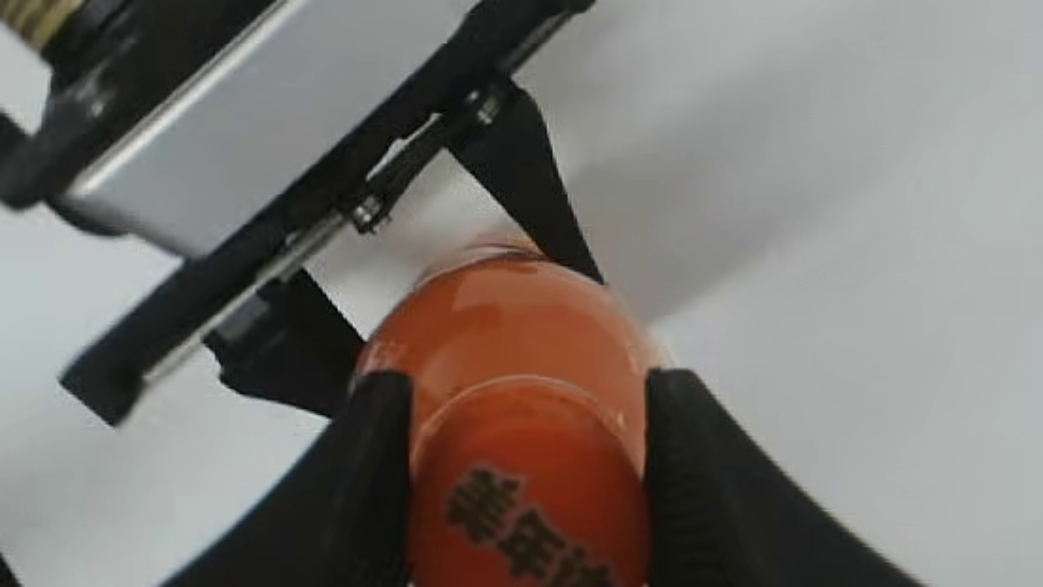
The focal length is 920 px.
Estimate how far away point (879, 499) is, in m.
0.34
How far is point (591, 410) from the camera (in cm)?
11.0
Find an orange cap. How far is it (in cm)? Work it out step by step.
Location: (530, 529)
Edges: (412, 521), (647, 521)
Apparent size = 647 - 412 = 235 px
Physical size ~ 2.7 cm
Depth = focal length * physical size / apparent size = 920 * 2.7 / 235 = 10.6 cm
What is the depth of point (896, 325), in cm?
33.9
